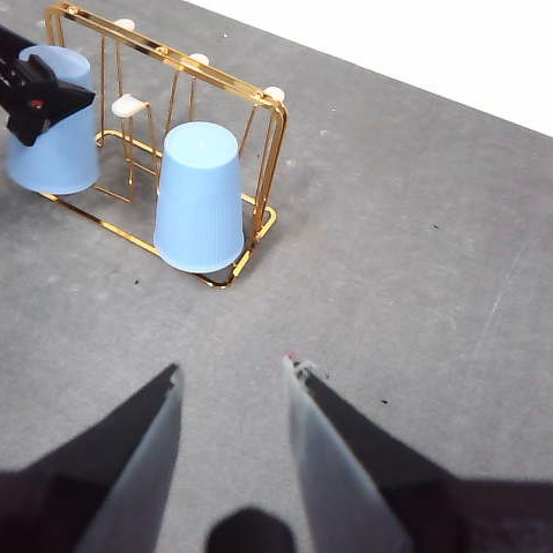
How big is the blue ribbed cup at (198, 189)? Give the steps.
Actual size ≈ 12.4 cm
Edge pixels: (198, 121), (198, 271)
Apparent size = 271 - 121 = 150 px
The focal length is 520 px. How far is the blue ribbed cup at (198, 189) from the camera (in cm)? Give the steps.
Distance from the camera = focal length × actual size / apparent size = 520 × 12.4 / 150 = 43.0 cm
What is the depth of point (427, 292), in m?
0.530
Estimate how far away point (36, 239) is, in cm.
49.4
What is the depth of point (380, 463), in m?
0.084
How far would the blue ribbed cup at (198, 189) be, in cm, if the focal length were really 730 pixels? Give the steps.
Distance from the camera = focal length × actual size / apparent size = 730 × 12.4 / 150 = 60.3 cm
